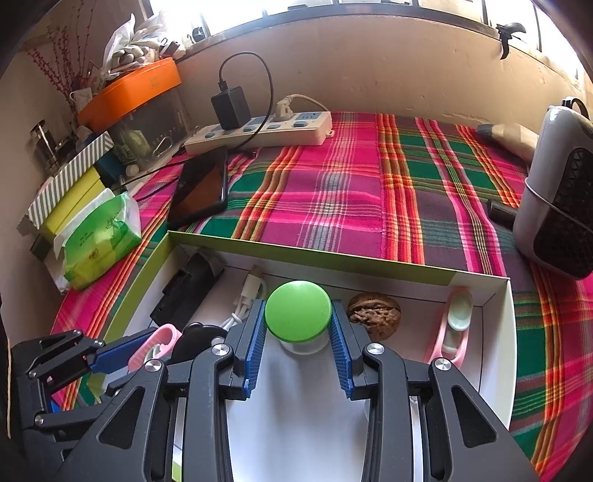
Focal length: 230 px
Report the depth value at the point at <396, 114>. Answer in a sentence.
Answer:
In this image, the depth of the point at <396, 114> is roughly 34.4 cm.
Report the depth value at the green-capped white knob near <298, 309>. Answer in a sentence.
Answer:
In this image, the depth of the green-capped white knob near <298, 309> is roughly 10.8 cm.
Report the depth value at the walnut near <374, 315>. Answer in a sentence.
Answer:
In this image, the depth of the walnut near <374, 315> is roughly 10.6 cm.
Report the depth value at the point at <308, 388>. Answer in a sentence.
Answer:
In this image, the depth of the point at <308, 388> is roughly 10.9 cm.
